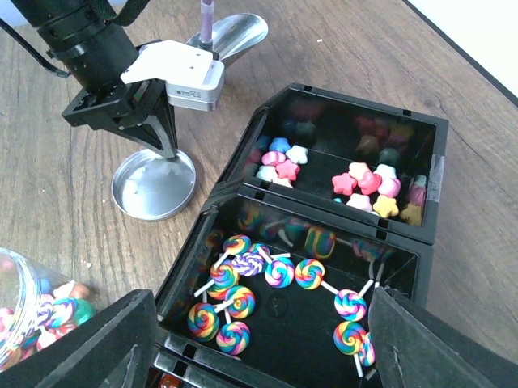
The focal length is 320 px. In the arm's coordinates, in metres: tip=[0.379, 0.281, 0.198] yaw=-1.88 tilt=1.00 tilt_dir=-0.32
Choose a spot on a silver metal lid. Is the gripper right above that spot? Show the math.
Silver metal lid: pixel (151, 185)
Going straight down, the gripper lands at: (260, 358)
Offset right in the picture: about -0.115 m
Offset up in the picture: about 0.162 m
Picture right, in the arm's axes = (cos(yaw), sin(yaw)) = (cos(-1.88), sin(-1.88)) = (-0.304, -0.953)
Picture up, in the arm's axes = (-sin(yaw), cos(yaw)) = (0.953, -0.304)
Move = offset right * picture right + offset up * picture up = -0.115 * (-0.304, -0.953) + 0.162 * (0.953, -0.304) = (0.189, 0.060) m
Goal = tip + move = (0.379, 0.281) + (0.189, 0.060) = (0.568, 0.341) m
Length of the move = sqrt(0.189^2 + 0.060^2) = 0.198 m
Lined up (within 0.02 m)? 0.198 >= 0.02, so no
